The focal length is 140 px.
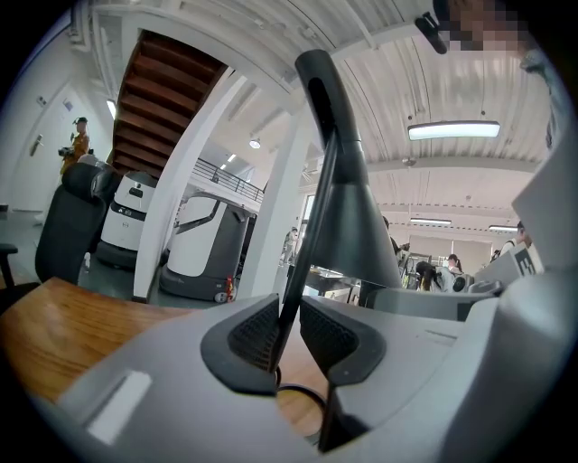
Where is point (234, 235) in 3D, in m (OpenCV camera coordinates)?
(-0.560, 0.059, 1.352)

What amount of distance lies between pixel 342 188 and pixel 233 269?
1450 millimetres

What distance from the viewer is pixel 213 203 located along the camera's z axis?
120.1cm

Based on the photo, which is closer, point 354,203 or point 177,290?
point 354,203

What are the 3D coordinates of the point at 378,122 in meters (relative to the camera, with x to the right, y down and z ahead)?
(1.250, -1.490, 1.394)

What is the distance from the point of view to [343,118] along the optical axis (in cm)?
10.8

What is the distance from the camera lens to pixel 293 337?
443 mm

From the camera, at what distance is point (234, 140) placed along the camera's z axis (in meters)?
5.87

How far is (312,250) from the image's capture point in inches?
4.05

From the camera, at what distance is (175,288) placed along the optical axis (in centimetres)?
98.6

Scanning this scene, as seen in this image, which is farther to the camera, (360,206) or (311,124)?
(311,124)

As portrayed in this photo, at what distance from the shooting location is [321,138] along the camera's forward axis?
13.3 cm

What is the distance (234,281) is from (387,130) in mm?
2843

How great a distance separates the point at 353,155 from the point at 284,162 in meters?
1.22

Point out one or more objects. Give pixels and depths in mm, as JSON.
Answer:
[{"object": "stem", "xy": [303, 262], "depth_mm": 102}]

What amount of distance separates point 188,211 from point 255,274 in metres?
0.85

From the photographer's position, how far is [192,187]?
17.342 feet

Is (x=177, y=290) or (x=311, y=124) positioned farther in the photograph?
(x=311, y=124)
